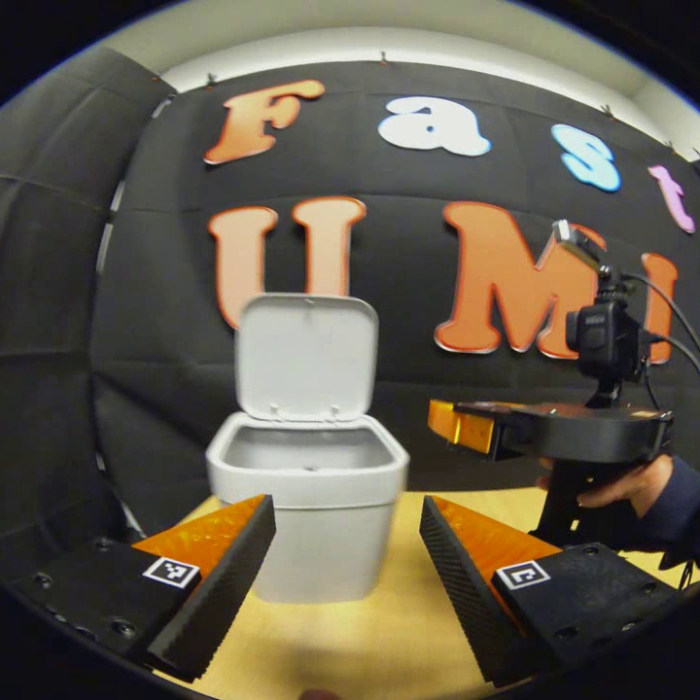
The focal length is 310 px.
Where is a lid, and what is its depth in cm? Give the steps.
Pixel: (306, 336)
Opposite edges: (236, 357), (375, 357)
Apparent size = 375 - 236 = 139 px
Physical size ≈ 21.9 cm
Distance = focal length * physical size / apparent size = 310 * 21.9 / 139 = 48.8 cm
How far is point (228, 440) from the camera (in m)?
0.37
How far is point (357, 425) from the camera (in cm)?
49.3
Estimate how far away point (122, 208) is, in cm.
57.5
